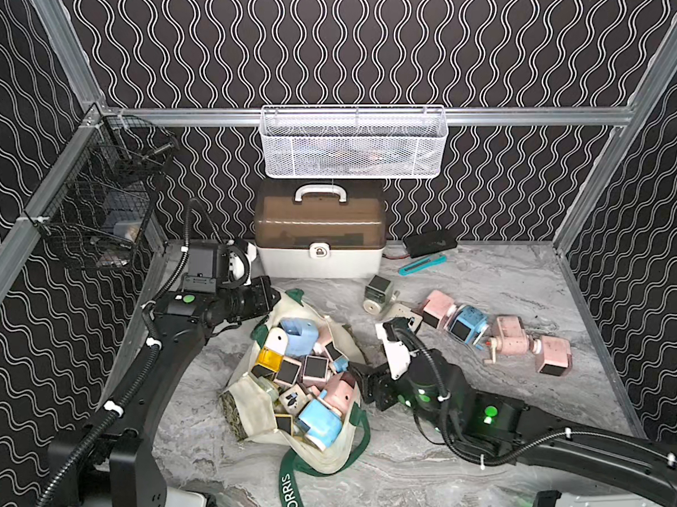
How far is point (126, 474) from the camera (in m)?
0.410
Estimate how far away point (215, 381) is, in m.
0.961
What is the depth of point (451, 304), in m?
1.033
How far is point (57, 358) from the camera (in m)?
0.812
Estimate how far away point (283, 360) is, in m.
0.855
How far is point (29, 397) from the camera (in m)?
0.746
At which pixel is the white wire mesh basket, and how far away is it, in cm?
(371, 139), 61.2 cm
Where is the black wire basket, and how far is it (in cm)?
(95, 212), 95.3 cm
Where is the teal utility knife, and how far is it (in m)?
(417, 265), 1.161 m
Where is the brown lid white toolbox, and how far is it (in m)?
(302, 229), 1.094 m
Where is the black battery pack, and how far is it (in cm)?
(424, 244), 120.1 cm
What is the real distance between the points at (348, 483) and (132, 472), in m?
0.509
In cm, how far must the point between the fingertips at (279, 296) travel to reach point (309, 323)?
11.0
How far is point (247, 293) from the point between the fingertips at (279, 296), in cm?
11.7
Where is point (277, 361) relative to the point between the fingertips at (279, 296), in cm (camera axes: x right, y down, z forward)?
-0.2, 12.9, -0.6
